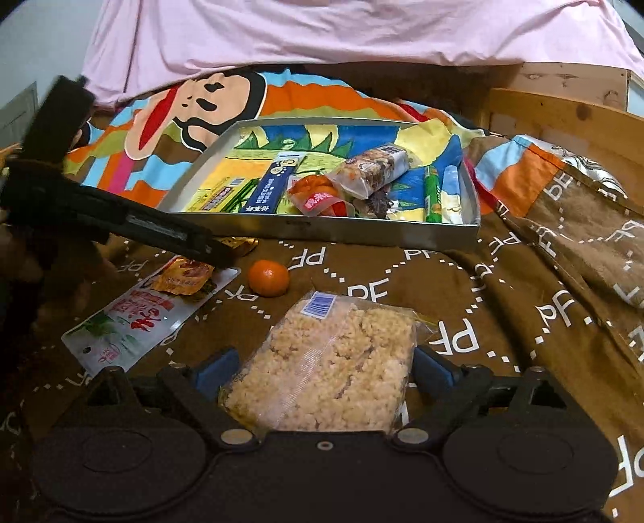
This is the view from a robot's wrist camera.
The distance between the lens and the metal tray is 28 centimeters.
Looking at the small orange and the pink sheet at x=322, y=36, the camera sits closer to the small orange.
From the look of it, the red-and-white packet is 20 centimeters from the camera.
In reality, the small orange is 3 centimeters wide.
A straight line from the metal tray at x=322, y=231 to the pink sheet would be 50 centimeters long.
